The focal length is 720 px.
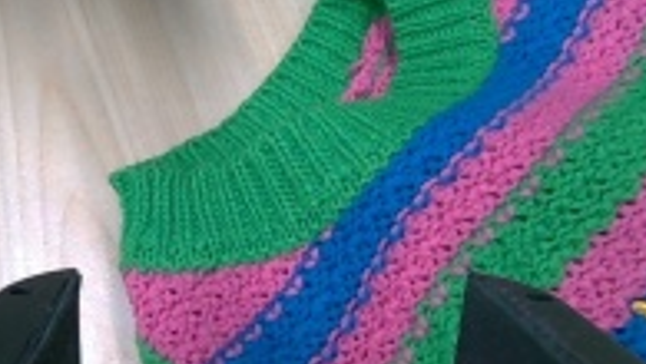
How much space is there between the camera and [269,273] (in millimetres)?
144

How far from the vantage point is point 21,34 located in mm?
211

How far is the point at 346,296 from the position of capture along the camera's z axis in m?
0.14

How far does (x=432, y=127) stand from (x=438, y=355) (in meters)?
0.05

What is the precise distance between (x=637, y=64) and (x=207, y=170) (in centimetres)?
9.4

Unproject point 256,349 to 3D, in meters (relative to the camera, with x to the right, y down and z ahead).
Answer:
(-0.013, 0.032, 0.136)

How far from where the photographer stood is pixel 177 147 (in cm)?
17.5

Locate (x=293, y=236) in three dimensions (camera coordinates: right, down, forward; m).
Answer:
(-0.006, 0.011, 0.148)

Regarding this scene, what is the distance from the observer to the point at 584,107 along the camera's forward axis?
156mm

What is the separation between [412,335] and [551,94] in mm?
61

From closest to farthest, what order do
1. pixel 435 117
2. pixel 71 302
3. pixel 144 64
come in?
pixel 71 302
pixel 435 117
pixel 144 64

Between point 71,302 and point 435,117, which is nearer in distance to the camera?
point 71,302

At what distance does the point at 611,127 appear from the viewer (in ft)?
0.50

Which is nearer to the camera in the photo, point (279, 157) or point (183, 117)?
point (279, 157)

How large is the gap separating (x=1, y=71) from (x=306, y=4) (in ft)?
0.29

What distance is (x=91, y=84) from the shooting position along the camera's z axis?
19.9cm

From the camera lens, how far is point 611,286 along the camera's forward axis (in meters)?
0.14

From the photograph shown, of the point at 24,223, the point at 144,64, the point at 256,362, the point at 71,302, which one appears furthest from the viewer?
the point at 144,64

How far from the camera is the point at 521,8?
0.18m

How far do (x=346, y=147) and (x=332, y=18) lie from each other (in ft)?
0.16

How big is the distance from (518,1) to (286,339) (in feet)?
0.31

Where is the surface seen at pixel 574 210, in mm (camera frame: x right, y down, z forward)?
(46, 6, 143)

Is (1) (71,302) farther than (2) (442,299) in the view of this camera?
No
